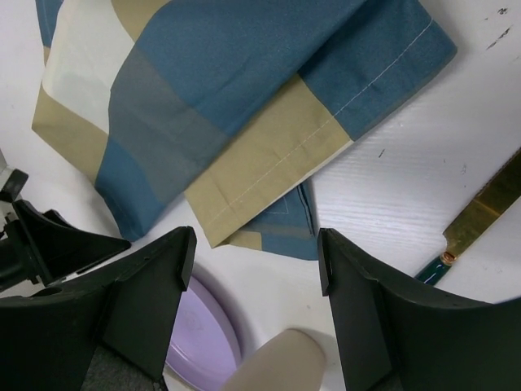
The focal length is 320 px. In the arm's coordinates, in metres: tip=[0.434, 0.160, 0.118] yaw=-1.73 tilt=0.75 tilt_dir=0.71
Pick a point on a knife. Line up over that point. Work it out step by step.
Knife: at (500, 193)
Spot straight below the gripper: (343, 174)
Offset right in the image ≈ 0.090 m
Offset up in the image ≈ 0.007 m (as if seen from straight overhead; perspective puts the point's pixel below the landing spot)
Image right, in the arm's axes = (cos(yaw), sin(yaw)) = (cos(-1.73), sin(-1.73)) = (-0.159, -0.987)
Image up, in the arm's axes = (-sin(yaw), cos(yaw)) = (0.987, -0.159)
Move = offset right · image right + offset up · image up = 0.090 · (-0.159, -0.987) + 0.007 · (0.987, -0.159) = (-0.007, -0.090) m
New position = tip + move = (0.434, 0.160) + (-0.007, -0.090) = (0.427, 0.070) m
Distance to move = √((-0.007)² + (-0.090)²) = 0.090 m
Lined up already (within 0.02 m)? 0.090 ≥ 0.02, so no
